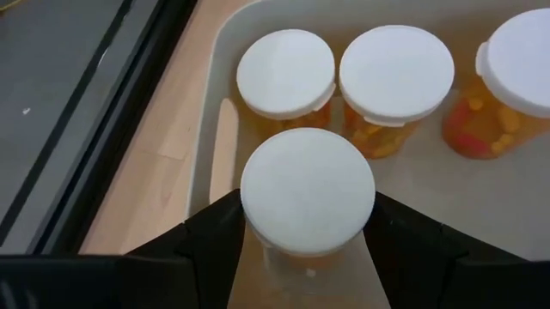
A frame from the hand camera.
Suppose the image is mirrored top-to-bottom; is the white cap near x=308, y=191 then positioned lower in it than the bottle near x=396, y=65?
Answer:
no
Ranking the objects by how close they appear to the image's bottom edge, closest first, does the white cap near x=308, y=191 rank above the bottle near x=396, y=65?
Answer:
yes
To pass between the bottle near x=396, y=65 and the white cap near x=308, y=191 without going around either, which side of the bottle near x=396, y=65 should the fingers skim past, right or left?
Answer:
left
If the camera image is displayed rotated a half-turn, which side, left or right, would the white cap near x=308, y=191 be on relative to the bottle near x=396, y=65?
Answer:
right
